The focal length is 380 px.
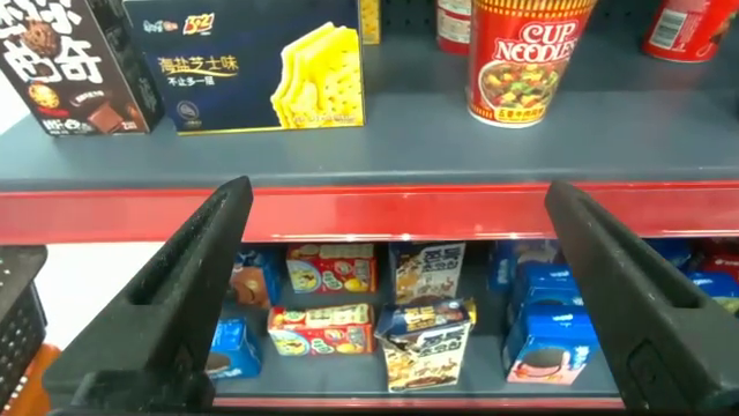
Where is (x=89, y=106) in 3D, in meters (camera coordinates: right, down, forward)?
(-0.230, -0.087, 0.305)

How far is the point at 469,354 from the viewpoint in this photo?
603mm

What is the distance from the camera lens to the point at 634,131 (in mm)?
305

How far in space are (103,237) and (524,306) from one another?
1.617 feet

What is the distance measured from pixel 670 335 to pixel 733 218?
0.908ft

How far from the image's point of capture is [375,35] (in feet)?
1.463

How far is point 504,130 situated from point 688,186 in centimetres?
13.3

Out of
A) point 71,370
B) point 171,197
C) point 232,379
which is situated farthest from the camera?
point 232,379

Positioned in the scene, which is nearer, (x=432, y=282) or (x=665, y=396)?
(x=665, y=396)

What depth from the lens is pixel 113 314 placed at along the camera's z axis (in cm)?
7.4

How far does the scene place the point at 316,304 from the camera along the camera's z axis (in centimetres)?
67.0

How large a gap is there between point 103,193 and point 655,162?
15.99 inches

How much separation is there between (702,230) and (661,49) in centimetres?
24.1

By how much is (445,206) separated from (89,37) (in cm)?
28.5

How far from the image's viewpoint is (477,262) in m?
0.707

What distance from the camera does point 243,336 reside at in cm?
54.4

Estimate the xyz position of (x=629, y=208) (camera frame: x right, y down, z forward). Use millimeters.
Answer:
(185, -3, 265)

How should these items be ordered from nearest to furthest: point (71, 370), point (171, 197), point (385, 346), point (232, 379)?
point (71, 370), point (171, 197), point (385, 346), point (232, 379)

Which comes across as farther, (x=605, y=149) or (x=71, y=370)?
(x=605, y=149)

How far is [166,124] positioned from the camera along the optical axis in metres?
0.334

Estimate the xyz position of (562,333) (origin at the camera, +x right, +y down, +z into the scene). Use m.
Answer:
(0.254, 0.158, 0.491)

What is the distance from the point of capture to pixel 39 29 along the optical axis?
264 millimetres

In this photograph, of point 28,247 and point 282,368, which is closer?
point 28,247
